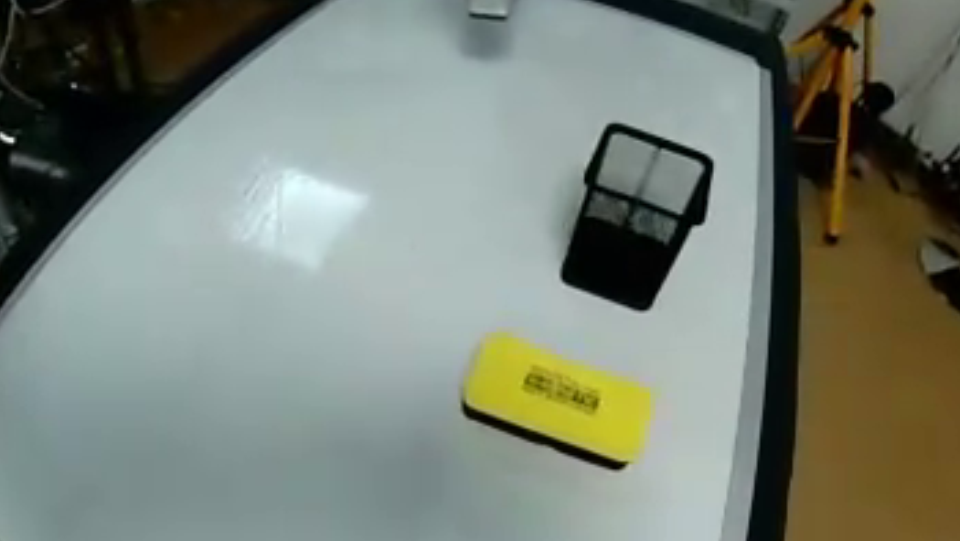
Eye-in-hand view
[request] Is an eraser visible?
[reply] yes
[request] Confirm or deny: the cup is wider than 3 cm.
[reply] yes
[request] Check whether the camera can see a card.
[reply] no
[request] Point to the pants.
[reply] no pants visible
